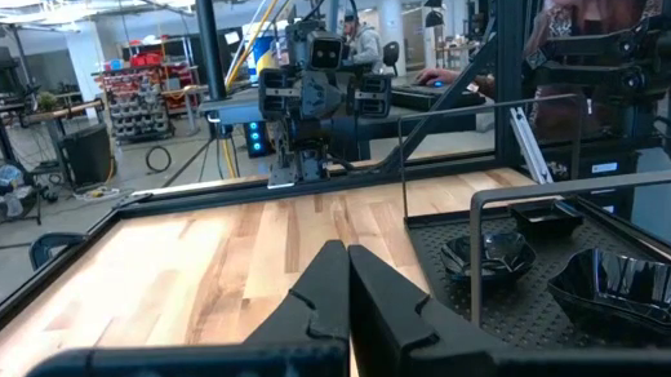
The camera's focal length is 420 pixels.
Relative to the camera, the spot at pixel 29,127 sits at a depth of 3677mm.
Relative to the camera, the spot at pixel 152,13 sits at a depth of 4246mm.
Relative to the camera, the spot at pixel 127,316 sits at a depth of 501mm.
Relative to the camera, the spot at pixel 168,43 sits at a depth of 4225mm.
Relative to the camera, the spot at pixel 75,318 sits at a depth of 508mm.
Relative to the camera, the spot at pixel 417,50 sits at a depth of 3494mm.
